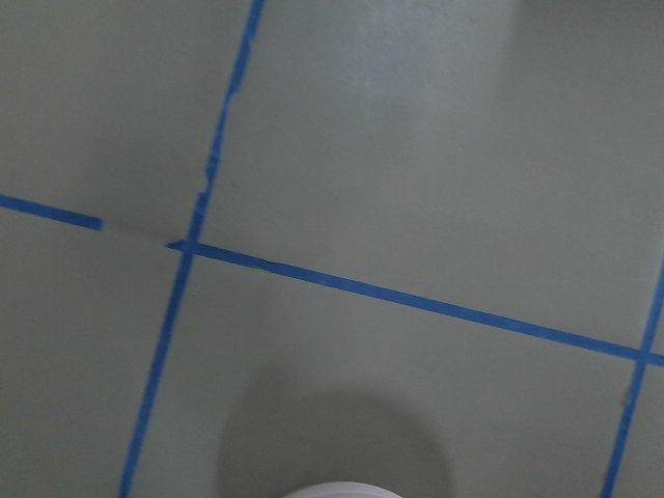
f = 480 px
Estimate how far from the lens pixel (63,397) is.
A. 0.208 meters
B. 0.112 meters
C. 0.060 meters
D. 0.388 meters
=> D
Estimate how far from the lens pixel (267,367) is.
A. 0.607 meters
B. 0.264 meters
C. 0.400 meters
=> C
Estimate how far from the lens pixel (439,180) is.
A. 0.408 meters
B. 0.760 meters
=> A
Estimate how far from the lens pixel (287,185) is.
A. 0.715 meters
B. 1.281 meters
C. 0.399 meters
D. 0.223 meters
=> C
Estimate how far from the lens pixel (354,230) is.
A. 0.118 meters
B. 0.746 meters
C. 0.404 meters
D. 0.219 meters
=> C
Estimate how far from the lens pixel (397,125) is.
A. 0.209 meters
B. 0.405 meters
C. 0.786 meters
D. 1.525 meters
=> B
